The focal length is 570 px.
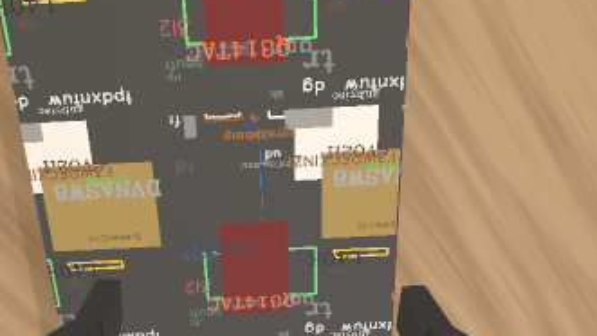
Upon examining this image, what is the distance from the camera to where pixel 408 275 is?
0.818 ft

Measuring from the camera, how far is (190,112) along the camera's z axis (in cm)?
19.6

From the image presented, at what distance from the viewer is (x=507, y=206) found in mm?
240

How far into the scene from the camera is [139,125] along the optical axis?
19.6cm

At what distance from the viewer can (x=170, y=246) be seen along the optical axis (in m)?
0.217

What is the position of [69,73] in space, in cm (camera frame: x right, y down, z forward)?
(-7.7, -3.2, 18.5)

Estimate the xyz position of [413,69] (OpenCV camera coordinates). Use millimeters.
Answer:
(41, -36, 212)

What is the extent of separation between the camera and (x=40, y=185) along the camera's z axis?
201mm

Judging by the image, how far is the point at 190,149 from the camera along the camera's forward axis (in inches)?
7.93

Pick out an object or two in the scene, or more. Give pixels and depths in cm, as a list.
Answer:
- book (219, 149): 20.3 cm

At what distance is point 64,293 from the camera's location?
0.221m
